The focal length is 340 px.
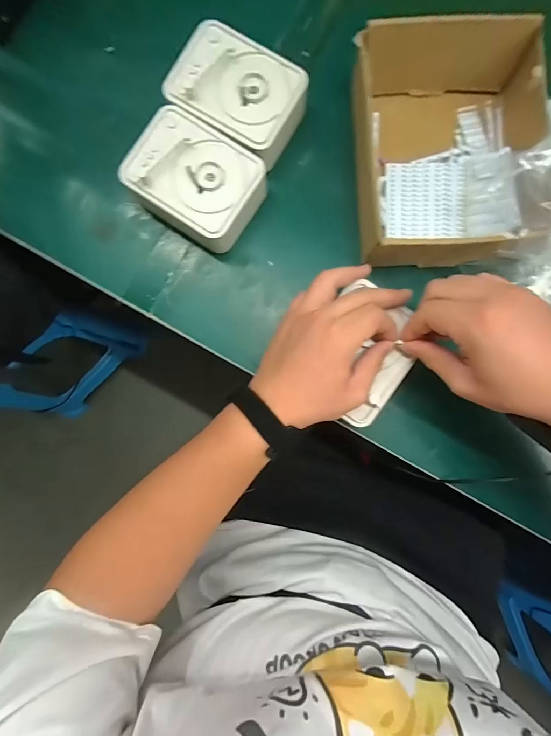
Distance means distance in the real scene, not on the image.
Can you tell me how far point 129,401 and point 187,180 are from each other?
39.14 inches

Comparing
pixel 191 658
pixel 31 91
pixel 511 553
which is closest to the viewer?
pixel 191 658

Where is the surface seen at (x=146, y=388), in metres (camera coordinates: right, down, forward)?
(-0.459, 0.072, 1.223)

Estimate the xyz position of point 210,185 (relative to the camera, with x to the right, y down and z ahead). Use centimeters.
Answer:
(-6.6, -18.4, 34.8)

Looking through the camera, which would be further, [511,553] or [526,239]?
[511,553]

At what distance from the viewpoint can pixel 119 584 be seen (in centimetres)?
29.2

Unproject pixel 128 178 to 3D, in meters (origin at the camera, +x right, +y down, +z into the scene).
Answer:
(-0.146, -0.189, 0.343)

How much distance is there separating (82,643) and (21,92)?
594 mm

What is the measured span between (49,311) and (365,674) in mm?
678

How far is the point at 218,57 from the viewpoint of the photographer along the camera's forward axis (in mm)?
351

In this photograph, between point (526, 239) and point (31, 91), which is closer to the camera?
point (526, 239)

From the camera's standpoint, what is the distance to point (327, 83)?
1.290 feet

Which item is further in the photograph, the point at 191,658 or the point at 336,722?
the point at 191,658

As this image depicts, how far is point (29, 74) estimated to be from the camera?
428mm

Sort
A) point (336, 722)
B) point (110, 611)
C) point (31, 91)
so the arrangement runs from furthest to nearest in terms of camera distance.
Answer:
point (31, 91) → point (110, 611) → point (336, 722)

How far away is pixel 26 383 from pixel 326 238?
0.877m

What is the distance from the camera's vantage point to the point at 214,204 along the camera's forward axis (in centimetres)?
34.9

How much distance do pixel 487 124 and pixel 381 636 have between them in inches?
21.23

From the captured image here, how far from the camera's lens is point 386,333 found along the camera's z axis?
1.042ft

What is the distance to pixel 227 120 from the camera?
1.152 feet

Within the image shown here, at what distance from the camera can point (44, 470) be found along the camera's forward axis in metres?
1.035

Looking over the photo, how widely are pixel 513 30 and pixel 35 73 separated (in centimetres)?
53.7

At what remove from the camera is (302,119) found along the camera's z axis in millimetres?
390
